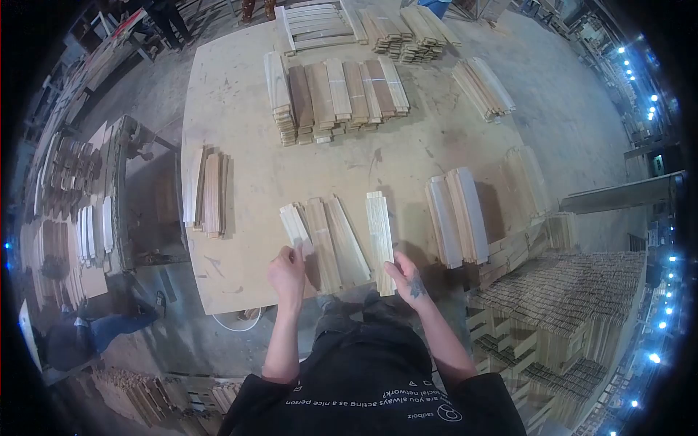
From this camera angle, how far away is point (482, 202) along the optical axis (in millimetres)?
626

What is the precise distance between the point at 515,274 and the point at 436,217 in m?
1.248

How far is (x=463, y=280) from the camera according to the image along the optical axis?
1326mm

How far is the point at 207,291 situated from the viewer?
1.737 ft

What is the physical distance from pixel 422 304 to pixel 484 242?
0.228 m

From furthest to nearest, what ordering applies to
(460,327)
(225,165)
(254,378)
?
(460,327), (225,165), (254,378)

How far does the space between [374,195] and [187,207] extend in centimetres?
51.3

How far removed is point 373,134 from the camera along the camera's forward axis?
1.965 feet

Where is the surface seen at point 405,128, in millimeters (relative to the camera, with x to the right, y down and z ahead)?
(168, -300, 606)

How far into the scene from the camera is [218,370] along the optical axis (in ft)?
3.891

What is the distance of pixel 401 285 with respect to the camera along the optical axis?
1.487 ft

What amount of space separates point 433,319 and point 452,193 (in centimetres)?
31.3

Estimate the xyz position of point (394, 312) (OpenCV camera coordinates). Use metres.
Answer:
(0.170, 0.314, 0.788)

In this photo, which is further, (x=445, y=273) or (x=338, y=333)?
(x=445, y=273)

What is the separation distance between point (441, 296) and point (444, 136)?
3.638 feet

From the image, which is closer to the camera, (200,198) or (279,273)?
(279,273)

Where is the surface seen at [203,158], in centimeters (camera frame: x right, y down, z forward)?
(-41.9, -20.1, 52.6)

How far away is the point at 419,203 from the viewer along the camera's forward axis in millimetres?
597

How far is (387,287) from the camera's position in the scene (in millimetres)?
501

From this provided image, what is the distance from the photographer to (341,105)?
1.709 feet

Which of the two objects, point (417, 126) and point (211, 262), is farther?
point (417, 126)

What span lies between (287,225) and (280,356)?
0.313 m

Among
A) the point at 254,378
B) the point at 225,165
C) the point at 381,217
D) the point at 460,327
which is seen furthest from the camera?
the point at 460,327
